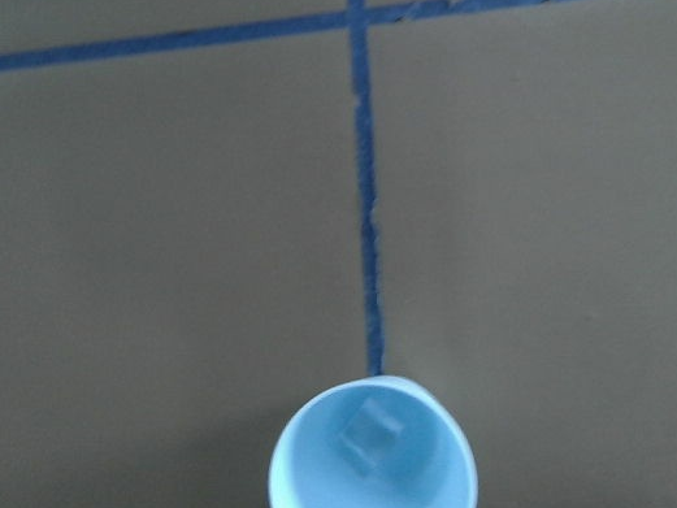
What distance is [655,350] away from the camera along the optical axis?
0.287 meters

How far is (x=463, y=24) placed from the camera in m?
0.309

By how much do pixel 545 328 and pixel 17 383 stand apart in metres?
0.285

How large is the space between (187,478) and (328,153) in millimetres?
187

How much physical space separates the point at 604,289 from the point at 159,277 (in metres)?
0.232

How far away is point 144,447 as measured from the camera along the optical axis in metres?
0.326

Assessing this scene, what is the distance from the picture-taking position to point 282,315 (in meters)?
0.317

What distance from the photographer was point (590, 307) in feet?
0.961

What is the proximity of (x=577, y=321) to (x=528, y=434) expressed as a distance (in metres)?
0.061

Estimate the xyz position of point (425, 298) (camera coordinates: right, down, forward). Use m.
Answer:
(0.045, 0.023, 0.306)

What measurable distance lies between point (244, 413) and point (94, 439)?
8.5 centimetres

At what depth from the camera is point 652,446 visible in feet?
0.935

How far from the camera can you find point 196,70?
0.331 m

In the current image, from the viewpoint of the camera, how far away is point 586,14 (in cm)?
29.9

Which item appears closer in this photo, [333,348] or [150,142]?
[333,348]

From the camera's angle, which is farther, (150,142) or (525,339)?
(150,142)

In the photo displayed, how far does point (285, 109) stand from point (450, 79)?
8.8 centimetres

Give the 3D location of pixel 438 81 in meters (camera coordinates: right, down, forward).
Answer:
(0.052, -0.090, 0.310)

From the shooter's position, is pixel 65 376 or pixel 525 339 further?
pixel 65 376

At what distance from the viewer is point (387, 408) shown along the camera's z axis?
30.1 centimetres

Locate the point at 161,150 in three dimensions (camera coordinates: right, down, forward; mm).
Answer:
(-96, -57, 332)
